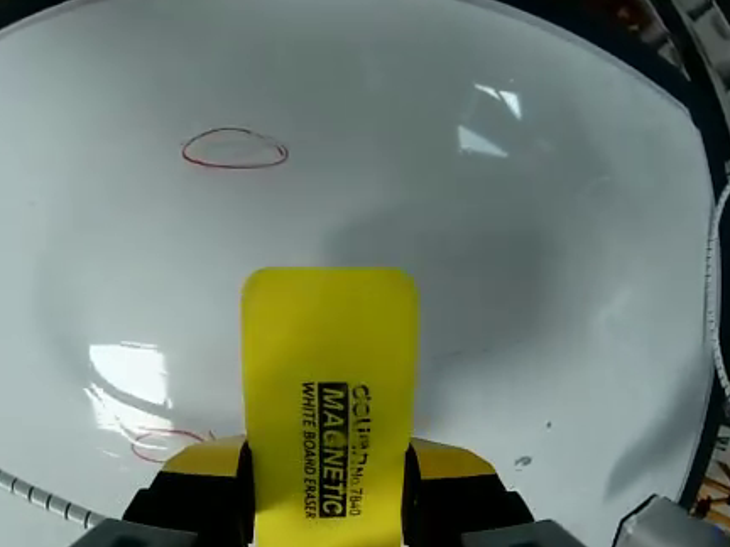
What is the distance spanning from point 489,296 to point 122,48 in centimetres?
27.2

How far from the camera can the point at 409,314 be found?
89 mm

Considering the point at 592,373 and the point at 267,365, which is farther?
the point at 592,373

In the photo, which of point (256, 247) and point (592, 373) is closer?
point (256, 247)

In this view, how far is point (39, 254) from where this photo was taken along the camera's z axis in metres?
0.140

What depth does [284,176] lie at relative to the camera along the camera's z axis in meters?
0.170

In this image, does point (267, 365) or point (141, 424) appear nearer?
point (267, 365)

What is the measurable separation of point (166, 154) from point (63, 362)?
0.130 meters

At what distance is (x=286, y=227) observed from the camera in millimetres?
170

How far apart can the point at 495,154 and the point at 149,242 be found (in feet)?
0.650

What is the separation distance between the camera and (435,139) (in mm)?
187

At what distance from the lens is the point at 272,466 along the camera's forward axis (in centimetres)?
8.2

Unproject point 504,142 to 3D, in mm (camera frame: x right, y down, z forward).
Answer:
(87, -80, 197)

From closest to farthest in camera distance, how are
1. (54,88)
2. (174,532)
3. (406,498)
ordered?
(174,532)
(406,498)
(54,88)

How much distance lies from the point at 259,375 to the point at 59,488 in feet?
0.669

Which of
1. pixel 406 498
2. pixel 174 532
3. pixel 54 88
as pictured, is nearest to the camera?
pixel 174 532

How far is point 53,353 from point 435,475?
202mm

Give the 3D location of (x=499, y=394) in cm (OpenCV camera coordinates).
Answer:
(7.9, 6.9, 18.9)

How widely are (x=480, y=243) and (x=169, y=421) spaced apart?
0.629 ft

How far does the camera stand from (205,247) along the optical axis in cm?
16.1

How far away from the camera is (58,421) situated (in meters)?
0.136

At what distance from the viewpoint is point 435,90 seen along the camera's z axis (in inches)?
7.45

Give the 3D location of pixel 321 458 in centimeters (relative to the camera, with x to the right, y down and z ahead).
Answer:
(-1.0, 4.8, 8.3)
